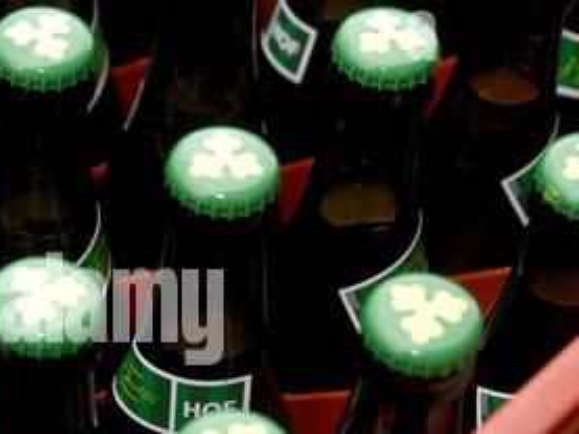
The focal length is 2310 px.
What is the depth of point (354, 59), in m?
0.617
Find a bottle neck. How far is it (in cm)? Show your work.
Pixel: (371, 155)
Edge pixels: (356, 224), (383, 92)
Span in pixels = sqrt((383 - 356)^2 + (224 - 92)^2) = 135 px
Physical span ≈ 3.8 cm
Depth = focal length * physical span / span in pixels = 2310 * 3.8 / 135 = 65.0 cm
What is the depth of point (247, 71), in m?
0.704
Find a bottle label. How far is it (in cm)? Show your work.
Pixel: (174, 395)
Edge pixels: (113, 389), (249, 401)
Span in pixels = sqrt((249 - 113)^2 + (401 - 389)^2) = 137 px
Physical span ≈ 3.9 cm
Depth = focal length * physical span / span in pixels = 2310 * 3.9 / 137 = 65.8 cm
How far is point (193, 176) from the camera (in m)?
0.590
